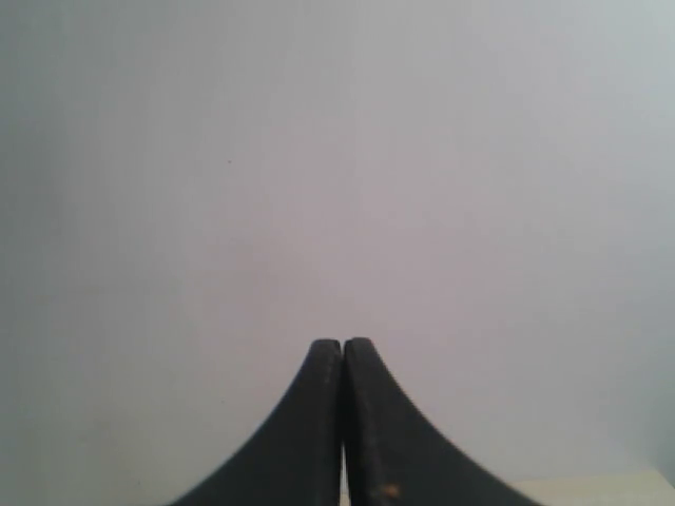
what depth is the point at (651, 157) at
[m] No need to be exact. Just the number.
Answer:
0.68
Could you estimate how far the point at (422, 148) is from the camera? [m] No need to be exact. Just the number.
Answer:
0.69
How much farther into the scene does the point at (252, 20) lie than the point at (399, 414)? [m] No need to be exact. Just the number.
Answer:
0.58
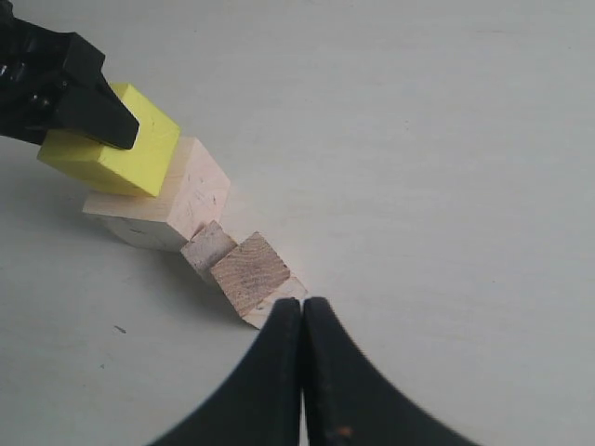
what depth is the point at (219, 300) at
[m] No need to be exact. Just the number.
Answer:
0.40
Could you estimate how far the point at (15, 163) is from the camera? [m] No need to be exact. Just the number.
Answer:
0.53
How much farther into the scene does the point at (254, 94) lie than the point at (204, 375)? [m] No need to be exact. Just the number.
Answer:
0.12
